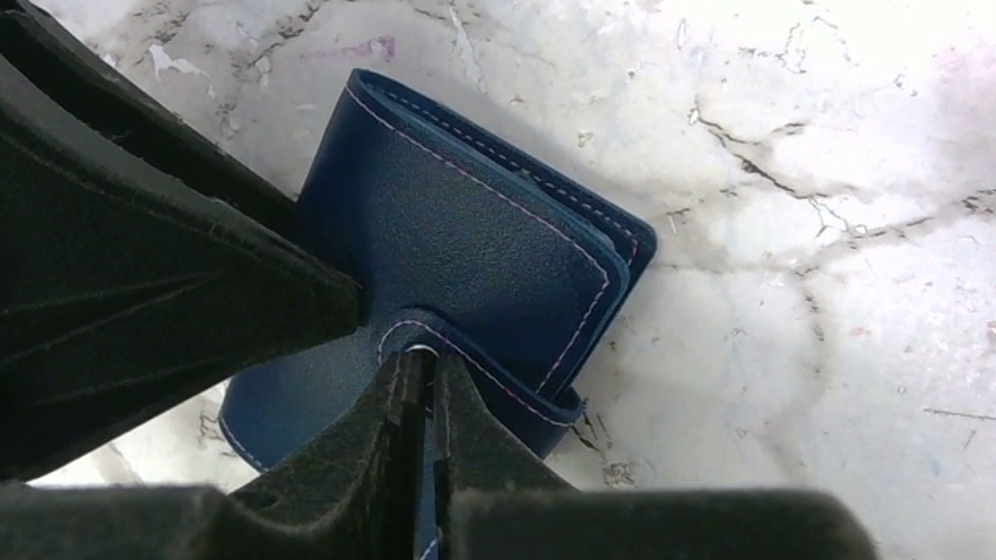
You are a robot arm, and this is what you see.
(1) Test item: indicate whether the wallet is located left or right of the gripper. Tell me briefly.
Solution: That's right.
